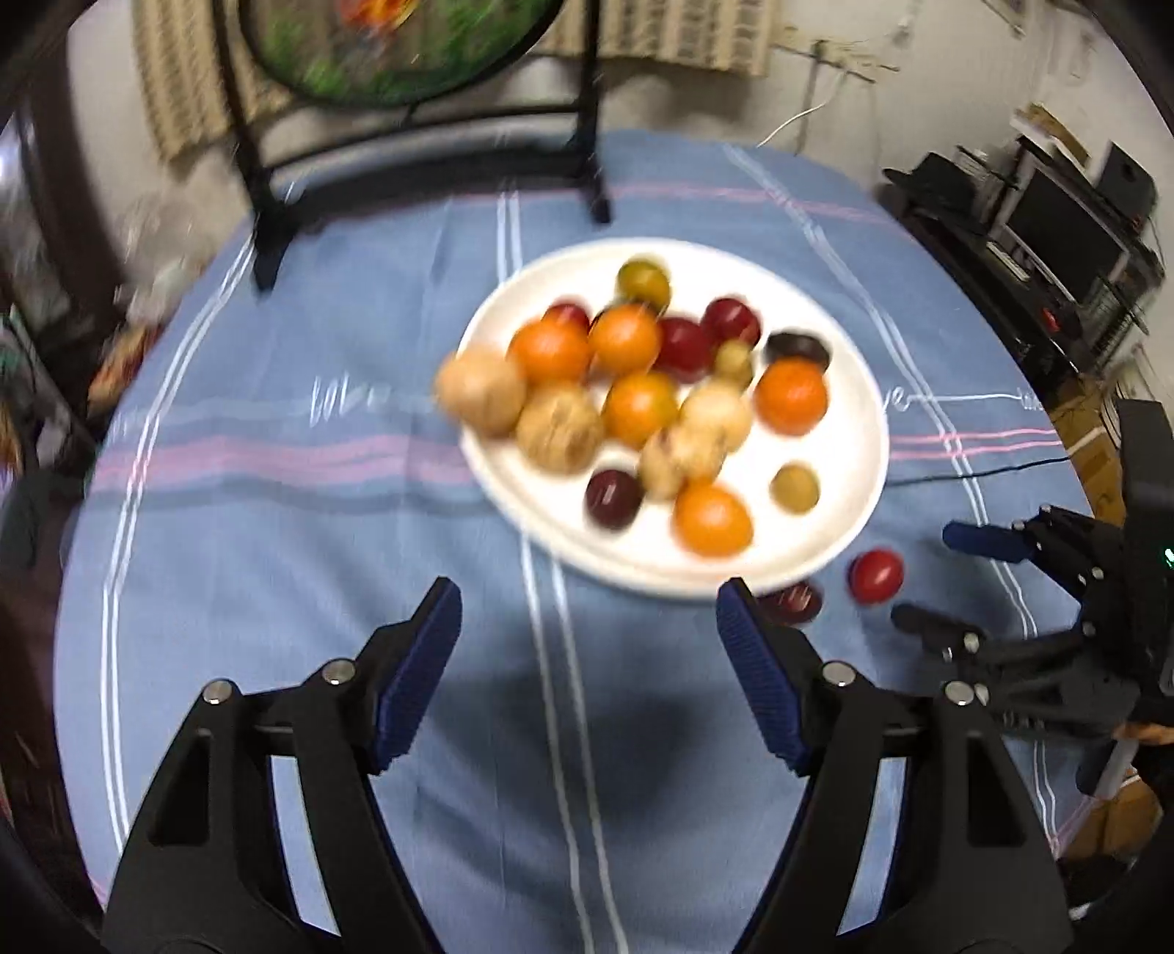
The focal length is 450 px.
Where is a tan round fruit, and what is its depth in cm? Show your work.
Location: (478, 385)
Opposite edges: (442, 364), (520, 411)
Size in pixels = sqrt((520 - 442)^2 + (411 - 364)^2) = 91 px
True size: about 4.3 cm
Depth = focal length * true size / size in pixels = 450 * 4.3 / 91 = 21.3 cm
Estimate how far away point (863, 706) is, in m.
0.063
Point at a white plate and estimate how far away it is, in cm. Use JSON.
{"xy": [845, 448], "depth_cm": 24.0}
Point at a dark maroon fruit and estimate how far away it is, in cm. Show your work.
Location: (613, 498)
Opposite edges: (603, 527), (622, 470)
Size in pixels = sqrt((622 - 603)^2 + (527 - 470)^2) = 60 px
True size: about 2.7 cm
Depth = focal length * true size / size in pixels = 450 * 2.7 / 60 = 20.2 cm
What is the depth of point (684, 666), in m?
0.190
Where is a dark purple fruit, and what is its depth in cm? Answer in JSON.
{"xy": [784, 343], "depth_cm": 25.5}
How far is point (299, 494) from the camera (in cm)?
21.8
